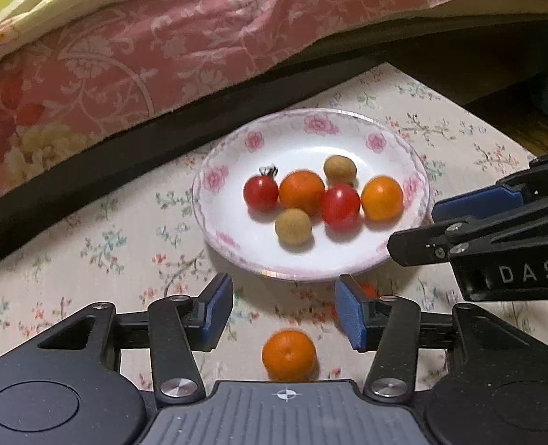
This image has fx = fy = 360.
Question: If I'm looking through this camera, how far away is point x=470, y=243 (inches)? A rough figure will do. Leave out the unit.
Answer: 4

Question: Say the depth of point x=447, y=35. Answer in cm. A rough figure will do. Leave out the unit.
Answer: 46

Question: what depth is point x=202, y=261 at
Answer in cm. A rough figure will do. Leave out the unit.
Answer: 27

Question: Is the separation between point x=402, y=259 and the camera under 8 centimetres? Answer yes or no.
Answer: No

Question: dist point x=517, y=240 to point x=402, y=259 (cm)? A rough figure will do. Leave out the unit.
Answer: 8

